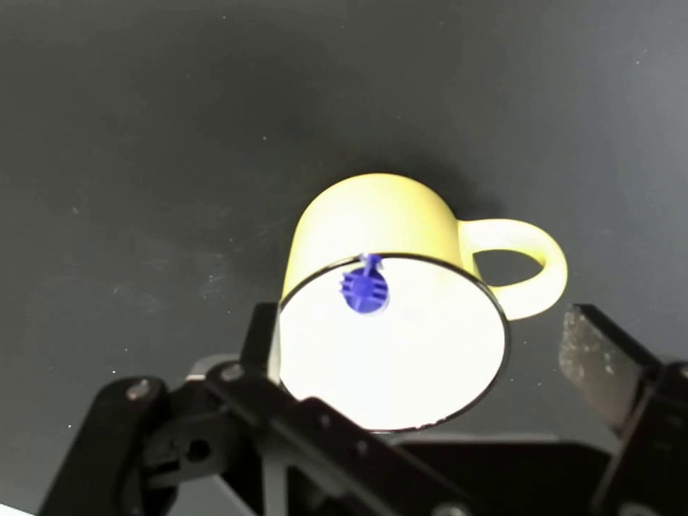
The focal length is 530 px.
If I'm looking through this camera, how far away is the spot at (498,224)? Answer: 256 millimetres
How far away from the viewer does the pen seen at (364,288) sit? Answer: 172 millimetres
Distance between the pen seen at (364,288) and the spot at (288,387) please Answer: 69 millimetres
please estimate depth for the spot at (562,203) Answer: 269 millimetres
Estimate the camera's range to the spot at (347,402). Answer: 220 millimetres
